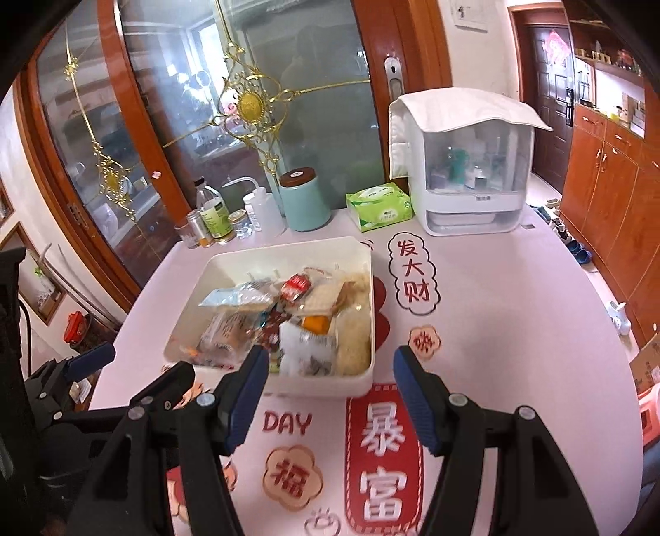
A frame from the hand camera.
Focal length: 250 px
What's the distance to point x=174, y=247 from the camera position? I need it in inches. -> about 29.4 inches
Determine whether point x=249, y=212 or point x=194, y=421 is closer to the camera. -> point x=194, y=421
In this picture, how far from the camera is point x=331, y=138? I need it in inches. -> about 22.0 inches
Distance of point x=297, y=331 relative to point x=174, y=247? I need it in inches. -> about 26.4 inches
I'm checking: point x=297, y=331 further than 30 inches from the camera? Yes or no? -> no
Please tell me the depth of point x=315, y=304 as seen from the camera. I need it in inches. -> about 15.3 inches
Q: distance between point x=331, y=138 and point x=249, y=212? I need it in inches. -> about 11.4 inches
